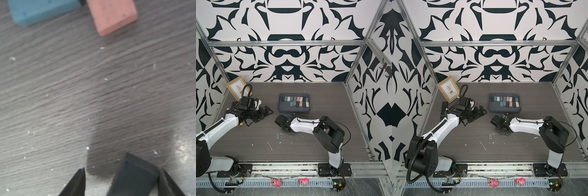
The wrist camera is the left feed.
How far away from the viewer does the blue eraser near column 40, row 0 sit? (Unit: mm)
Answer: 88 millimeters
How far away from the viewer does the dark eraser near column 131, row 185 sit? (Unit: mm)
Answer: 80 millimeters
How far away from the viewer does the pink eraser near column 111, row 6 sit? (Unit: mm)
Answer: 75 millimeters
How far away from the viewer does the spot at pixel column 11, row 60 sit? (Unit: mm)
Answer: 111 millimeters
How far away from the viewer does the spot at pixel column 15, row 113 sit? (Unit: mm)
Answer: 116 millimeters
